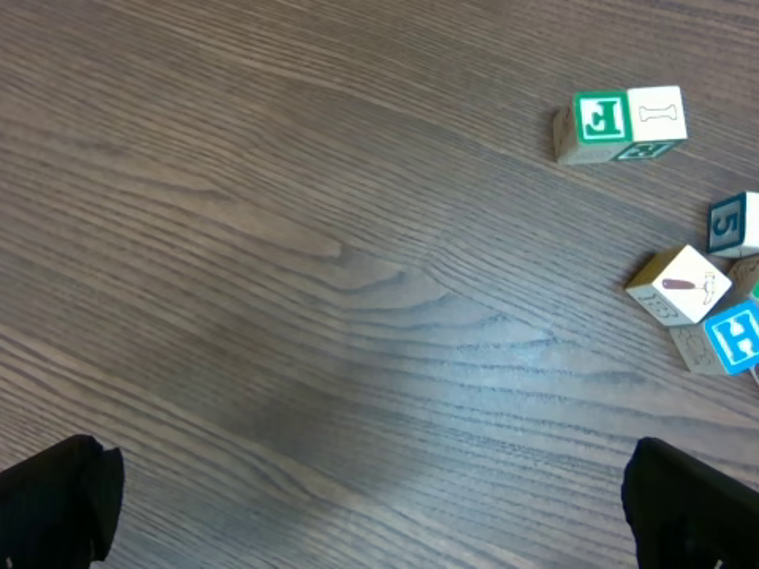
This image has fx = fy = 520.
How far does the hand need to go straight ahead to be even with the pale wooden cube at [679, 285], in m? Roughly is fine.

about 0.17 m

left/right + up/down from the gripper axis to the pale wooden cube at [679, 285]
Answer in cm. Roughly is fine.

17 cm to the right, then 4 cm down

